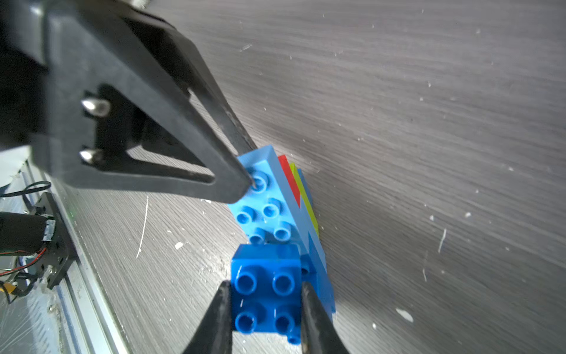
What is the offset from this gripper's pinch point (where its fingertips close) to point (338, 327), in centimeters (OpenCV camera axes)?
(4.8, 5.8, 5.9)

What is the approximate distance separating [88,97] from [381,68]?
0.749 ft

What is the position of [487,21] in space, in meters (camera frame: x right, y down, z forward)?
(0.185, -0.127, 0.173)

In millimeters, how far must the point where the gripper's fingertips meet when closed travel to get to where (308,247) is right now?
28

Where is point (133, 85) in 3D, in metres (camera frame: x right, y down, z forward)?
(-0.047, -0.028, 0.065)

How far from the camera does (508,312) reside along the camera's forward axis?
12.2 cm

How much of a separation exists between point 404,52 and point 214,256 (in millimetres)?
275

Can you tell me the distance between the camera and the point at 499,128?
14.9cm

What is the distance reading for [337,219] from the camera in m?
0.176

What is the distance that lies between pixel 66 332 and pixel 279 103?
0.414 m

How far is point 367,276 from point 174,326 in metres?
0.204

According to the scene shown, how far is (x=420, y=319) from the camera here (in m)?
0.136

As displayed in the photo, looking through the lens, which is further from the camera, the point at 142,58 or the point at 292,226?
the point at 292,226

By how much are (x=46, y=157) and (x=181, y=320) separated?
201mm

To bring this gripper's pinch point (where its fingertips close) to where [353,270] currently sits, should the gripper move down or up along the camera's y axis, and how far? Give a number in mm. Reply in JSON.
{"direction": "down", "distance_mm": 19}

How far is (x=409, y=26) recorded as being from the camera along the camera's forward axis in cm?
20.0

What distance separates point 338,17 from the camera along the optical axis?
0.786ft

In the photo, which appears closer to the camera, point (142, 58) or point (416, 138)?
point (142, 58)

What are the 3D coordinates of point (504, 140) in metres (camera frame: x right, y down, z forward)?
(0.168, -0.026, 0.146)

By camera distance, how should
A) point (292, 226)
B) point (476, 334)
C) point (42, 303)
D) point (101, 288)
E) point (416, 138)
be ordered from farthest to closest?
point (42, 303)
point (101, 288)
point (416, 138)
point (476, 334)
point (292, 226)

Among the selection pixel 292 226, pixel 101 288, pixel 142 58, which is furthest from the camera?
pixel 101 288

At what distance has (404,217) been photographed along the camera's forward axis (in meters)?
0.157

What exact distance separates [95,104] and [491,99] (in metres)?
0.251

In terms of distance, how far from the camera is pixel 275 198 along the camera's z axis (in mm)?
94

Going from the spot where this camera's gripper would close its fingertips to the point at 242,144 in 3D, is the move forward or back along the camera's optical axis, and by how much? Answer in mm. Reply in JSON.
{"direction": "forward", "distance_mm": 17}

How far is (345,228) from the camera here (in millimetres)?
172
